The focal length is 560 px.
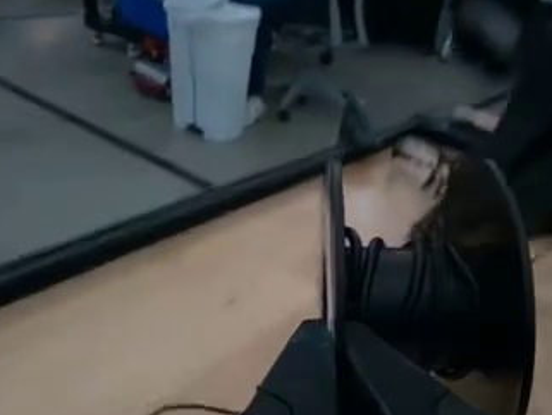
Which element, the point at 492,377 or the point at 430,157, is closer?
the point at 492,377

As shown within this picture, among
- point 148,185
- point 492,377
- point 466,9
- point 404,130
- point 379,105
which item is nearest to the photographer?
point 492,377

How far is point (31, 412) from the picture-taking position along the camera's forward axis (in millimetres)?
276

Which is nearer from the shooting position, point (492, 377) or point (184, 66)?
point (492, 377)

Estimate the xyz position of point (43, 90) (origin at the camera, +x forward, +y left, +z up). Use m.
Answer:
(3.139, 1.271, 0.635)

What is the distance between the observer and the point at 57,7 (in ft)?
16.261

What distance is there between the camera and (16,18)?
4.617 meters

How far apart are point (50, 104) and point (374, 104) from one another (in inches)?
69.62

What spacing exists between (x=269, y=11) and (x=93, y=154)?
3.702 feet

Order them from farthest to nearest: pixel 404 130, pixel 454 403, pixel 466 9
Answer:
pixel 404 130, pixel 466 9, pixel 454 403

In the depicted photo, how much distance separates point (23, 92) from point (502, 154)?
3.291m

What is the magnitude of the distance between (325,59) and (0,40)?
7.332 ft

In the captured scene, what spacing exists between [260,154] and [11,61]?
1946mm

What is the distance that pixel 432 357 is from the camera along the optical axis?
129 millimetres

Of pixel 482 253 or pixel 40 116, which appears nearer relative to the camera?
pixel 482 253

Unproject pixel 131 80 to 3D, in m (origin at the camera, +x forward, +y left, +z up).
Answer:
(3.457, 0.869, 0.762)

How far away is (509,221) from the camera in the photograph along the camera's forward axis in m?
0.126

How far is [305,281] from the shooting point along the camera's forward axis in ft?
1.311

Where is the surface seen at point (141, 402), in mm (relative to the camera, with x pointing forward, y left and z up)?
(288, 71, -103)

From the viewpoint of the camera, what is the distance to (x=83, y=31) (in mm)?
4428

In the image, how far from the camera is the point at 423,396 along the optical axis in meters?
0.071

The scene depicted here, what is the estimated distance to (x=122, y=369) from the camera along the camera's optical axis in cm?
30.8

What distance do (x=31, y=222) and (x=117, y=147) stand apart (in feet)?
2.385
